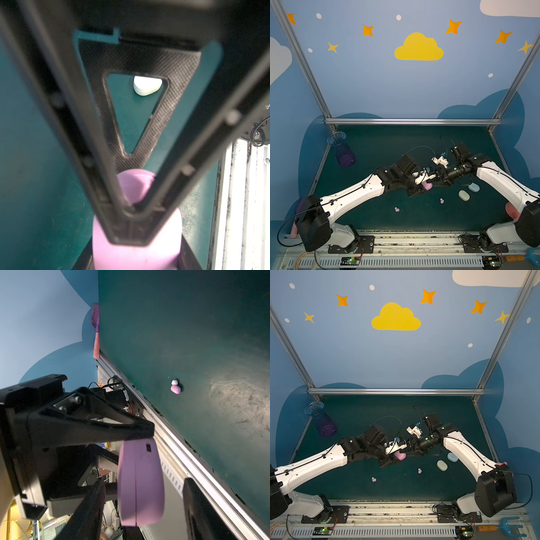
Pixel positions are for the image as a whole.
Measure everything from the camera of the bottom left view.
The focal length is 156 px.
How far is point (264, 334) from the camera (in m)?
0.18
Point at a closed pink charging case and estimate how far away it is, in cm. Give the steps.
Pixel: (140, 485)
Opposite edges: (117, 483), (163, 480)
Apparent size = √((163 − 117)² + (483 − 480)²) = 46 px
True size ≈ 2.8 cm
Depth = focal length × true size / apparent size = 156 × 2.8 / 46 = 9.5 cm
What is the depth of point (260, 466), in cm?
21.5
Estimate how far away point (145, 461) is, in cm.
10.0
